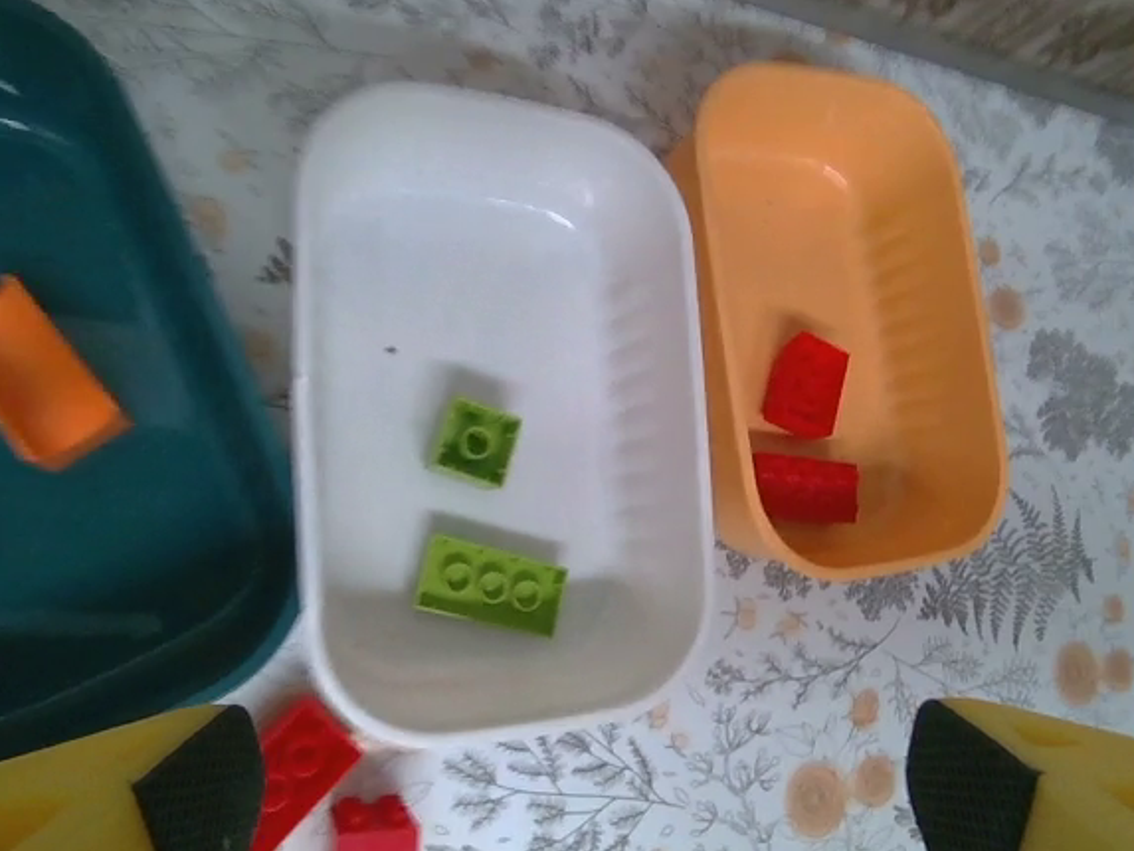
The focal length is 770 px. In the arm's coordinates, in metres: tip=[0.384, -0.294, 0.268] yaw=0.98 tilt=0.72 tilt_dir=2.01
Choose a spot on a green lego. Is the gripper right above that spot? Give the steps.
Green lego: at (472, 582)
Going straight down, the gripper lands at: (335, 628)
Error right in the picture ≈ 0.055 m
Error up in the picture ≈ 0.017 m
Picture right, in the arm's axes = (cos(yaw), sin(yaw)) = (cos(0.98), sin(0.98)) = (0.557, 0.830)
Picture up, in the arm's axes = (-sin(yaw), cos(yaw)) = (-0.830, 0.557)
Move = error right · picture right + error up · picture up = 0.055 · (0.557, 0.830) + 0.017 · (-0.830, 0.557) = (0.017, 0.055) m
New position = tip + move = (0.384, -0.294) + (0.017, 0.055) = (0.401, -0.239) m
Distance to move = √(0.017² + 0.055²) = 0.058 m
Lined up (within 0.02 m)? 0.058 ≥ 0.02, so no
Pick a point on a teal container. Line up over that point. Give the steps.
Teal container: at (119, 582)
Going straight down, the gripper lands at: (335, 628)
Error right in the picture ≈ -0.078 m
Error up in the picture ≈ 0.019 m
Picture right, in the arm's axes = (cos(yaw), sin(yaw)) = (cos(0.98), sin(0.98)) = (0.557, 0.830)
Picture up, in the arm's axes = (-sin(yaw), cos(yaw)) = (-0.830, 0.557)
Move = error right · picture right + error up · picture up = -0.078 · (0.557, 0.830) + 0.019 · (-0.830, 0.557) = (-0.059, -0.054) m
New position = tip + move = (0.384, -0.294) + (-0.059, -0.054) = (0.325, -0.348) m
Distance to move = √((-0.059)² + (-0.054)²) = 0.080 m
Lined up before moving (within 0.02 m)? 0.080 ≥ 0.02, so no
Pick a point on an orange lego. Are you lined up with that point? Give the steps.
Orange lego: at (28, 377)
Going straight down, the gripper lands at: (335, 628)
Error right in the picture ≈ -0.108 m
Error up in the picture ≈ 0.091 m
Picture right, in the arm's axes = (cos(yaw), sin(yaw)) = (cos(0.98), sin(0.98)) = (0.557, 0.830)
Picture up, in the arm's axes = (-sin(yaw), cos(yaw)) = (-0.830, 0.557)
Move = error right · picture right + error up · picture up = -0.108 · (0.557, 0.830) + 0.091 · (-0.830, 0.557) = (-0.136, -0.039) m
New position = tip + move = (0.384, -0.294) + (-0.136, -0.039) = (0.248, -0.333) m
Distance to move = √((-0.136)² + (-0.039)²) = 0.141 m
Lined up (within 0.02 m)? 0.141 ≥ 0.02, so no
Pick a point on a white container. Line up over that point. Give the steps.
White container: at (493, 246)
Going straight down, the gripper lands at: (335, 628)
Error right in the picture ≈ 0.067 m
Error up in the picture ≈ 0.173 m
Picture right, in the arm's axes = (cos(yaw), sin(yaw)) = (cos(0.98), sin(0.98)) = (0.557, 0.830)
Picture up, in the arm's axes = (-sin(yaw), cos(yaw)) = (-0.830, 0.557)
Move = error right · picture right + error up · picture up = 0.067 · (0.557, 0.830) + 0.173 · (-0.830, 0.557) = (-0.106, 0.152) m
New position = tip + move = (0.384, -0.294) + (-0.106, 0.152) = (0.278, -0.142) m
Distance to move = √((-0.106)² + 0.152²) = 0.185 m
Lined up before moving (within 0.02 m)? 0.185 ≥ 0.02, so no
